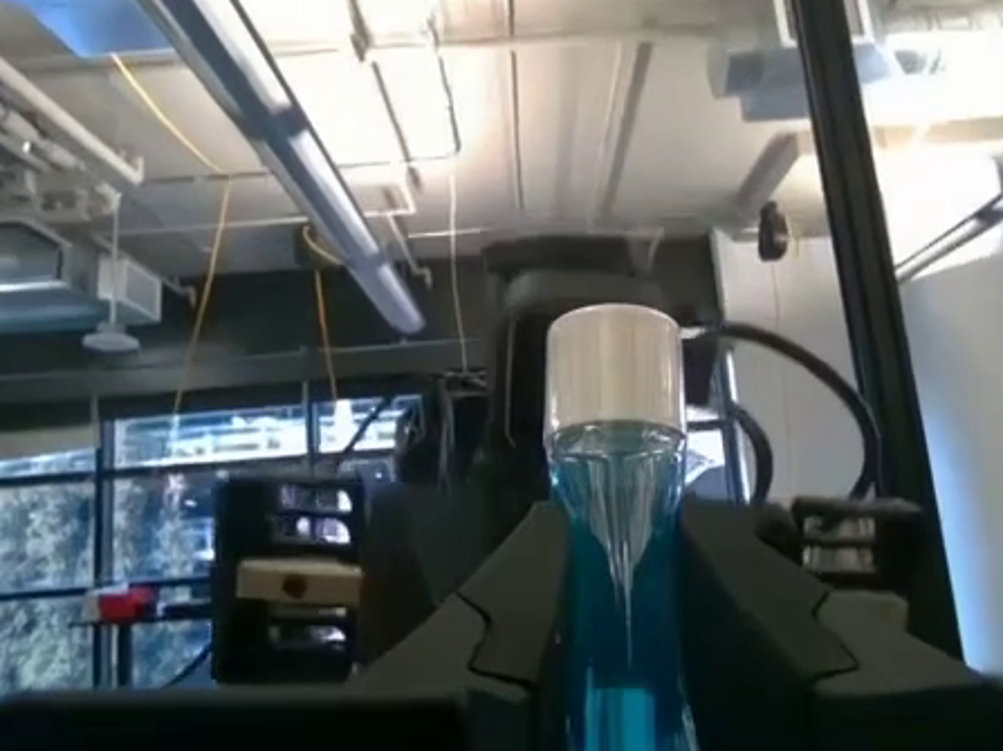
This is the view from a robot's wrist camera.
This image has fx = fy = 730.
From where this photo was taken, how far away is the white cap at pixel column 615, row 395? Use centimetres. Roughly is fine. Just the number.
10
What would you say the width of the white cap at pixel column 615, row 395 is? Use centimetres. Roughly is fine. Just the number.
2
